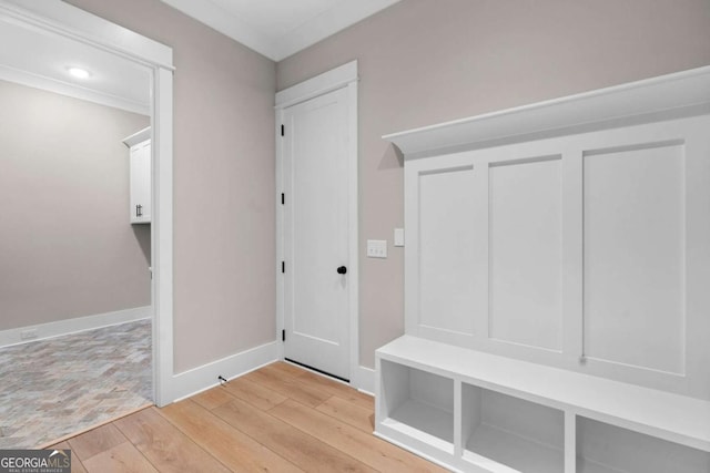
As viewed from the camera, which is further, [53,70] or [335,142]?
[53,70]

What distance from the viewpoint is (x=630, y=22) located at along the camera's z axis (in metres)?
1.47

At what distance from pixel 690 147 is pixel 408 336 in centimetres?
162

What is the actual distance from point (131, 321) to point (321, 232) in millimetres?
3318

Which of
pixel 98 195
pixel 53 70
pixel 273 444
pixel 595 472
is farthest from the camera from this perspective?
pixel 98 195

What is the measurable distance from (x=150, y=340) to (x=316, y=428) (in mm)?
2595

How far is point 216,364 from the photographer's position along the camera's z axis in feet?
8.18

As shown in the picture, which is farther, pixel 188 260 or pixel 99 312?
pixel 99 312

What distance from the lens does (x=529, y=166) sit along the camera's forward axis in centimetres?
168

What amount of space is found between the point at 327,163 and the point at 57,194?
328 centimetres

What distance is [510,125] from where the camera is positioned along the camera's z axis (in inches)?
65.2

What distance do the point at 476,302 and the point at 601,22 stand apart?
4.87 feet

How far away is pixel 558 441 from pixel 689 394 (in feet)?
1.90

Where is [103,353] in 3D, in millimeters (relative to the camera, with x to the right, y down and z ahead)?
(-2434, 1139, 3176)

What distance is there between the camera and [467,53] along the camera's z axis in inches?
75.0

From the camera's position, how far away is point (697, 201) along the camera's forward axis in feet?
4.31

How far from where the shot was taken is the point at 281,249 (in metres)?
2.92

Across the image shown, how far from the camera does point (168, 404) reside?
7.19ft

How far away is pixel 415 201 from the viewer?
2.07 meters

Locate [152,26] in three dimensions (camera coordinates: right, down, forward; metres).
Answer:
(-1.32, -1.37, 2.13)

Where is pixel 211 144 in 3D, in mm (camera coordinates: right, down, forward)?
(-1077, -690, 2457)

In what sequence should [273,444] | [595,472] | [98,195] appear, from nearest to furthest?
[595,472] < [273,444] < [98,195]

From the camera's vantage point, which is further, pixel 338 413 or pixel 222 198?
pixel 222 198
